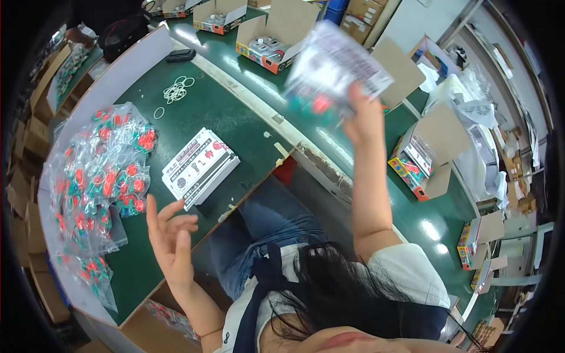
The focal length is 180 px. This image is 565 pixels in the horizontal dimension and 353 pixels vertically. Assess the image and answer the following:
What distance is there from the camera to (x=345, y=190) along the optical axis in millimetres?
403

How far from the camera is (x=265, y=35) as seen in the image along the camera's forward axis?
0.479 meters

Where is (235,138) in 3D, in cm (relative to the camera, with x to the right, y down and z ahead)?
(-10.5, -8.4, 39.8)

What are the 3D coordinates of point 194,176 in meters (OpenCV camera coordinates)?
(-0.164, 0.001, 0.310)

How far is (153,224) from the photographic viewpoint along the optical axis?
0.175 meters

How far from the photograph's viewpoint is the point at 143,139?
1.167 feet

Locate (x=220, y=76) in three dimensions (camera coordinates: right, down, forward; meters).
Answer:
(-0.172, -0.278, 0.436)

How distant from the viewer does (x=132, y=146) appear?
0.336 meters

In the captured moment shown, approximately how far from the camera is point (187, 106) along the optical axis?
16.31 inches

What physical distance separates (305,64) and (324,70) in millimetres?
28

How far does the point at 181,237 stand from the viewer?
193mm

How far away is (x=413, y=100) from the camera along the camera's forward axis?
1.697 ft

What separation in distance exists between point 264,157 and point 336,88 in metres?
0.225

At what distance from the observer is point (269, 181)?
603 millimetres

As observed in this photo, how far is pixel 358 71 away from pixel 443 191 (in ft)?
1.346
